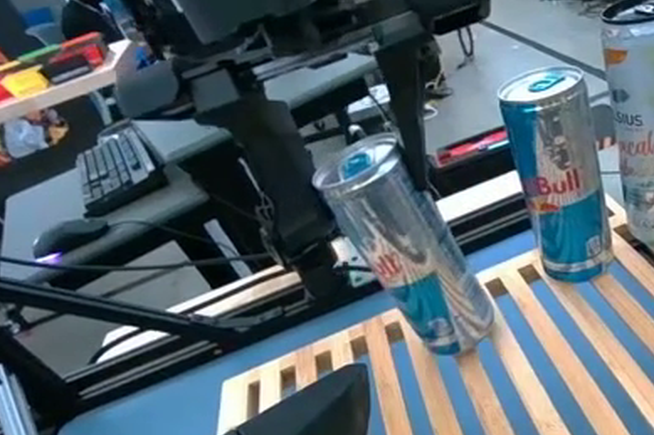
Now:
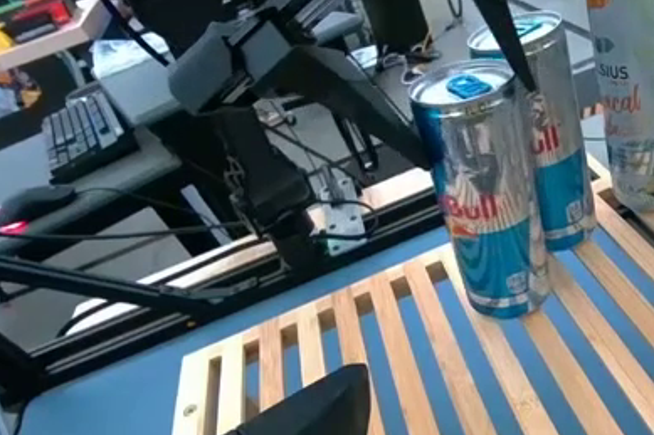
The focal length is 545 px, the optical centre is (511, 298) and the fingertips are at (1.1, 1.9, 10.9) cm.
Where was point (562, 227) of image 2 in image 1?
[582, 261]
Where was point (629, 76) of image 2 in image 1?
[643, 123]
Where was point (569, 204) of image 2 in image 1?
[588, 239]
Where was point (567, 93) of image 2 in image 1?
[587, 138]
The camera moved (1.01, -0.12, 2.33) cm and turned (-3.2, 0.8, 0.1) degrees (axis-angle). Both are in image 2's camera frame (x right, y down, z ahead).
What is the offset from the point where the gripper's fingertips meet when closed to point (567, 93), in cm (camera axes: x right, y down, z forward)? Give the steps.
Match in image 1: (587, 138)
Lens distortion: small
With the camera's turn undone = (587, 138) rotated by (3.2, -0.8, -0.1) degrees = (580, 105)
Disparity in x = 580 - 567 = 13 px
Pixels from centre = 580 - 511 = 69 px
Depth = (focal length * move right - pixels from centre * move ahead) / disparity = (545 * 1.01 - 69 * 2.33) / 13 = (550.45 - 160.77) / 13 = 389.68 / 13 = 30.0 cm
Right of the camera = (x - centre x) * depth / focal length = (567 - 511) * 30.0 / 545 = 3.1 cm
Down from the camera = (y - centre y) * depth / focal length = (93 - 298) * 30.0 / 545 = -11.3 cm
From the fingertips = (right, down, depth) - fingertips = (3.1, -11.3, 30.0) - (1.1, 1.9, 10.9) = (2.0, -13.2, 19.1) cm
If I closed now, would that point be between the fingertips? no
